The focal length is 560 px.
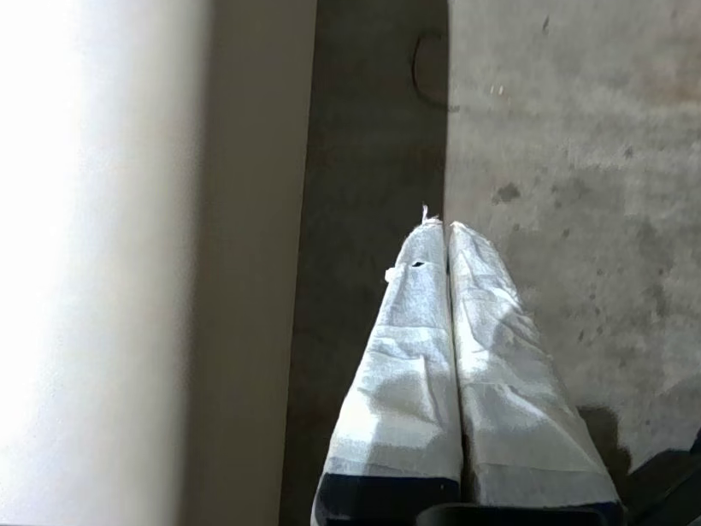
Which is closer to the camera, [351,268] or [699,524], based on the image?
[699,524]

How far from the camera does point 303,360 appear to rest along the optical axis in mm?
614

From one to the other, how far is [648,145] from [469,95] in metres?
0.207

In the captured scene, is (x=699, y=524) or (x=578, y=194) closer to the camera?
(x=699, y=524)

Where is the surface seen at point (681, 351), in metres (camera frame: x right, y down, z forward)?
(0.361, 0.096, 0.573)

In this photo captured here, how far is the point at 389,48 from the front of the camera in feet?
2.068

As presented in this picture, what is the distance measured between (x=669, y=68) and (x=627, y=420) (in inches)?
15.54

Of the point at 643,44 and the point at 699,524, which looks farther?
the point at 643,44

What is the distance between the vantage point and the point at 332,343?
0.613 meters

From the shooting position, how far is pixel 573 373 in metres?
0.583

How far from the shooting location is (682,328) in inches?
22.63

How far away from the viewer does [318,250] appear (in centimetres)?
62.1

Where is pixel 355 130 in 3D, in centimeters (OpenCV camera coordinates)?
(0.7, -14.8, 62.7)

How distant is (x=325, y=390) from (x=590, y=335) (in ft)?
0.972

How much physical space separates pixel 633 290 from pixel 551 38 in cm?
29.8

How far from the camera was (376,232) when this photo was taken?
0.616m

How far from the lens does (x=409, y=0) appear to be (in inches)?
24.90

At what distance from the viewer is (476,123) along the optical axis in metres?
0.614

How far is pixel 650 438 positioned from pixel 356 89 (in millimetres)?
504

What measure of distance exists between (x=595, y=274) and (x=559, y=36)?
272 millimetres

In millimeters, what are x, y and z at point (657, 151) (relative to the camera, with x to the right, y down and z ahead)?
(343, -124, 591)
